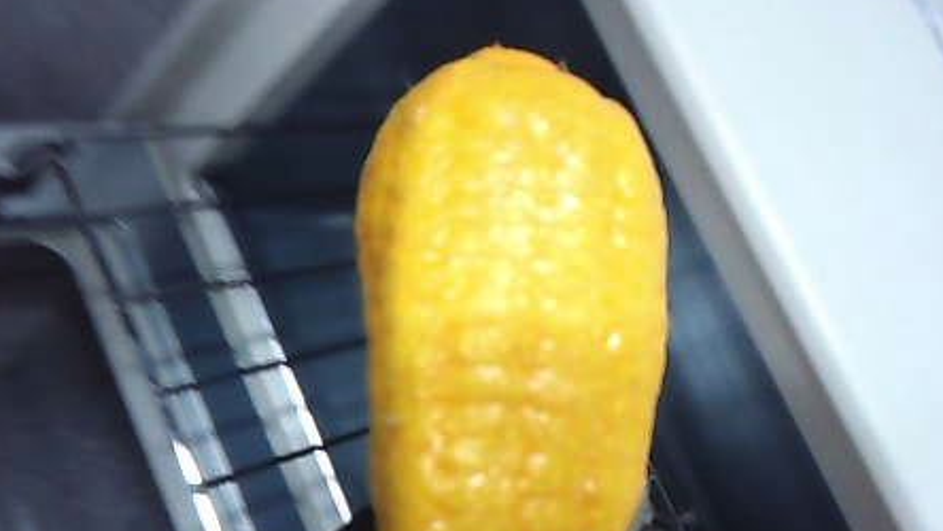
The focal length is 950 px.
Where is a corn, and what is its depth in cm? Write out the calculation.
Position in the image: (510, 213)
Opposite edges: (373, 452), (647, 454)
Apparent size = sqrt((647 - 373)^2 + (454 - 452)^2) = 274 px
True size ≈ 3.2 cm
Distance = focal length * true size / apparent size = 950 * 3.2 / 274 = 11.1 cm
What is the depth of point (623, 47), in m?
0.184
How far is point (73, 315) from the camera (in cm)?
28.7
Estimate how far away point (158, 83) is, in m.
0.271
